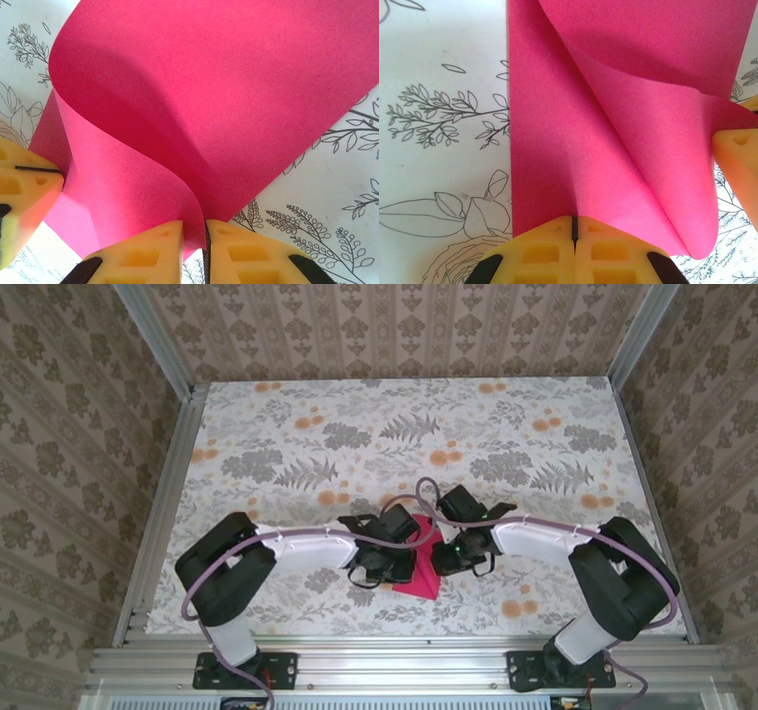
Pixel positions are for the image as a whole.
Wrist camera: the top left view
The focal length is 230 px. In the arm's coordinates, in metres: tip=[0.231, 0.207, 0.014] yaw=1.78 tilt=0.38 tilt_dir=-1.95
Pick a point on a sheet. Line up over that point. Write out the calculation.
Sheet: pixel (224, 88)
Spot straight below the gripper: (194, 229)
Gap right in the picture ≈ 0.011 m
Gap up in the picture ≈ 0.055 m
Picture right, in the arm's axes = (cos(yaw), sin(yaw)) = (cos(1.78), sin(1.78)) = (-0.208, 0.978)
Picture up, in the arm's axes = (-sin(yaw), cos(yaw)) = (-0.978, -0.208)
Move = gap right × picture right + gap up × picture up = 0.011 × (-0.208, 0.978) + 0.055 × (-0.978, -0.208) = (-0.056, -0.001) m
Goal = tip + move = (0.231, 0.207) + (-0.056, -0.001) = (0.175, 0.206) m
Distance to move = √((-0.056)² + (-0.001)²) = 0.056 m
Lined up to begin with (within 0.02 m)? 0.056 ≥ 0.02, so no
